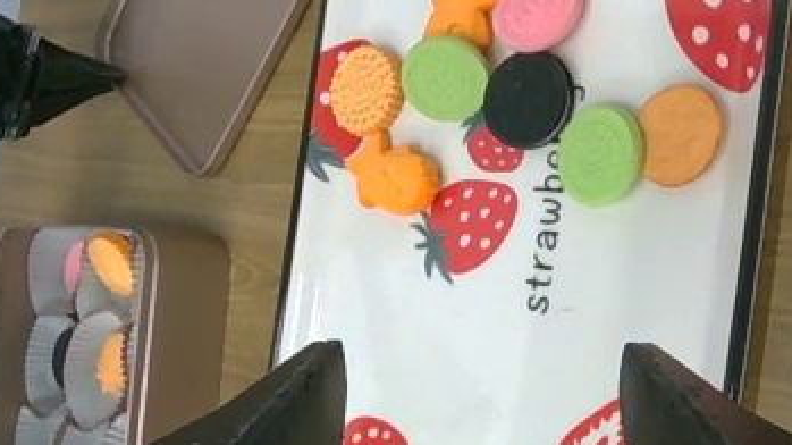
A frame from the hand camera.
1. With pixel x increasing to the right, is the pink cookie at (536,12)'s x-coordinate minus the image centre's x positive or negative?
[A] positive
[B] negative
A
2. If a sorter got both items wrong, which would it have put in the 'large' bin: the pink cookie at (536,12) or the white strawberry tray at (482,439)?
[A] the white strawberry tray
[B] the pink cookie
B
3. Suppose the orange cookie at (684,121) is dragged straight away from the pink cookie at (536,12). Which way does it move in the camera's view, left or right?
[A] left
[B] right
B
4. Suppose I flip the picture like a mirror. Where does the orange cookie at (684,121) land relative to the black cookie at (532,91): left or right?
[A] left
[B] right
A
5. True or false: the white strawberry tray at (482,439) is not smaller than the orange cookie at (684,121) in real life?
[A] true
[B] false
A
